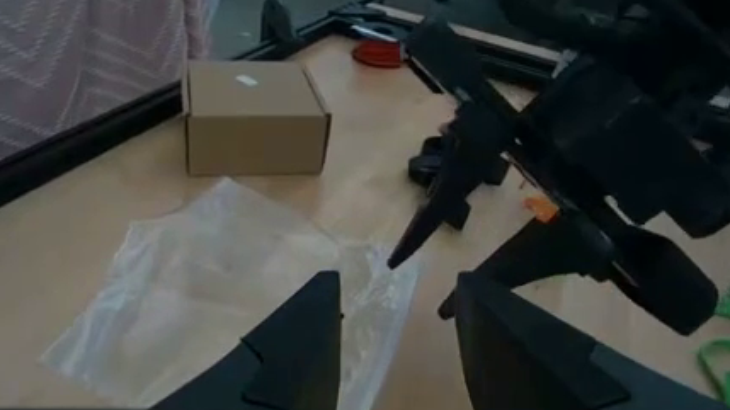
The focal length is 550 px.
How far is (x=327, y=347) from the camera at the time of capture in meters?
0.085

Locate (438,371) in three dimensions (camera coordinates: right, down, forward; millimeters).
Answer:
(38, 88, 292)

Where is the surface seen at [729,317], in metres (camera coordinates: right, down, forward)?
(0.237, 0.073, 0.363)

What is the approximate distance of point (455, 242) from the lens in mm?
387

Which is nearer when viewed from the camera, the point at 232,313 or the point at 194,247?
the point at 232,313

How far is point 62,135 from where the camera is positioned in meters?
0.388

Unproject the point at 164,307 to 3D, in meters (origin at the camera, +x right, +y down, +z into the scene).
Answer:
(-0.110, 0.056, 0.297)

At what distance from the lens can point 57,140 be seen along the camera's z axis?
15.05 inches

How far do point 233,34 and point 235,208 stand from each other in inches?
98.14

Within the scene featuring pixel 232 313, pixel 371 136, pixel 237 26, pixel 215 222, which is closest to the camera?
pixel 232 313

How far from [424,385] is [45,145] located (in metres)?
0.300

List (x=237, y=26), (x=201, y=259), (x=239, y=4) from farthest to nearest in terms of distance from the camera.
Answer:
(x=239, y=4), (x=237, y=26), (x=201, y=259)

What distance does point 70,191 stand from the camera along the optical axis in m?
0.367

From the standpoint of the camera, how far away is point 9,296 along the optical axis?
28.6 cm

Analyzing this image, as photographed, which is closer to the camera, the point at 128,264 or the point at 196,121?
the point at 128,264

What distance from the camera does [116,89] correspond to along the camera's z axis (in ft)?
4.036

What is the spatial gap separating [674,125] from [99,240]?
30.9 cm

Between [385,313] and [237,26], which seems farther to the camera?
[237,26]

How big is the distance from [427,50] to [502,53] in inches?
19.36

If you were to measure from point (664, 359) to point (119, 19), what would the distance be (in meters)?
1.227

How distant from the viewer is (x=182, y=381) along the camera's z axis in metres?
0.261

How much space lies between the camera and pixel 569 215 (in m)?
0.258
